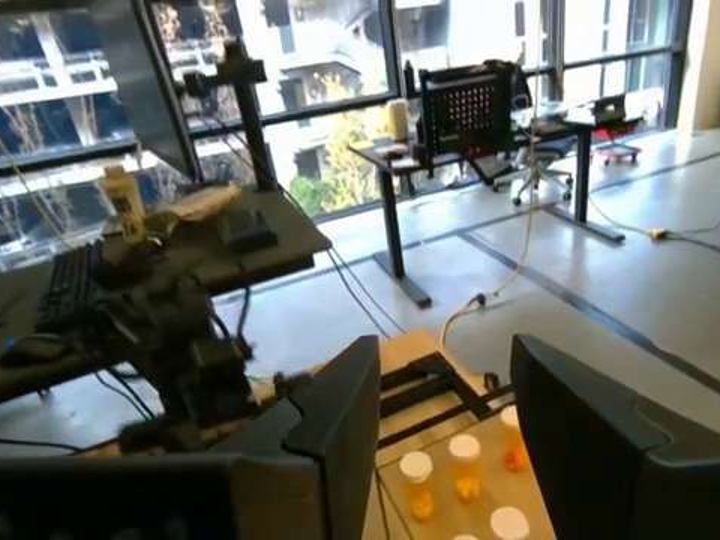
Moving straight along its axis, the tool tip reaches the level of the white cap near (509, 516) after seventeen centimetres.
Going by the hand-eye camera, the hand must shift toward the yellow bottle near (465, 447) down.
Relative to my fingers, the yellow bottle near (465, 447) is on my right.
